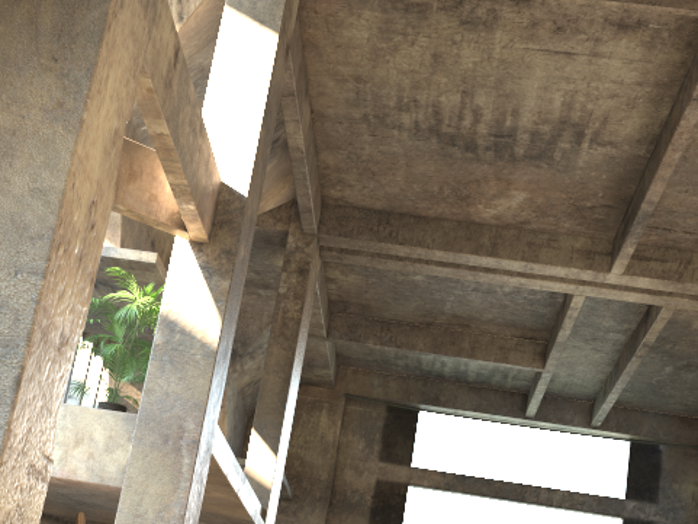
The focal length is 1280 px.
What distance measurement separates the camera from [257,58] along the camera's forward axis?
12810 mm

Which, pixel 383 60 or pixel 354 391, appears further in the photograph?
pixel 354 391

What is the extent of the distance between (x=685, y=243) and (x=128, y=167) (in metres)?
10.5

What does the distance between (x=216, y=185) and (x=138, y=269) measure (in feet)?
9.42

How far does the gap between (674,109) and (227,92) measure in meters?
5.86

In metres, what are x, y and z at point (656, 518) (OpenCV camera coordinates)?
(6.65, 5.57, 27.62)

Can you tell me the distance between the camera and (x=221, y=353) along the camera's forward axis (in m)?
11.9

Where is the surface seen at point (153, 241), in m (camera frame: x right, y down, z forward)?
(-2.54, -0.26, 16.49)

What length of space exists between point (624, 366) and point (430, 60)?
10384 millimetres

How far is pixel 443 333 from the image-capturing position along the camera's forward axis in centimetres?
2502

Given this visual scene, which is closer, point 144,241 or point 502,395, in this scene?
point 144,241

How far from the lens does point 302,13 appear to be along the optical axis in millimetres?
15075

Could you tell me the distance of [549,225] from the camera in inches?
774

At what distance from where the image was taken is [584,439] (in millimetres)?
56765

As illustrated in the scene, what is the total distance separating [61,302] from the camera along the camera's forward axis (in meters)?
4.90

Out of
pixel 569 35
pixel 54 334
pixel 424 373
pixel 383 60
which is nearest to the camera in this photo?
pixel 54 334

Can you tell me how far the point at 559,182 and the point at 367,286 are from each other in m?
6.11

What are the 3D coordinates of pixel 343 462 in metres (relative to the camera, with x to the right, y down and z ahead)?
(-0.13, 4.47, 28.27)

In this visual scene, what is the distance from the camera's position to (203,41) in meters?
14.7

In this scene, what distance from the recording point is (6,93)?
495cm

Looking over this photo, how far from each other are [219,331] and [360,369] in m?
17.1

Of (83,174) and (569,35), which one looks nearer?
(83,174)

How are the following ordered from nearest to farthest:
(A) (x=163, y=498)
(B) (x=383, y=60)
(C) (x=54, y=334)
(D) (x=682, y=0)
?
(C) (x=54, y=334)
(A) (x=163, y=498)
(D) (x=682, y=0)
(B) (x=383, y=60)
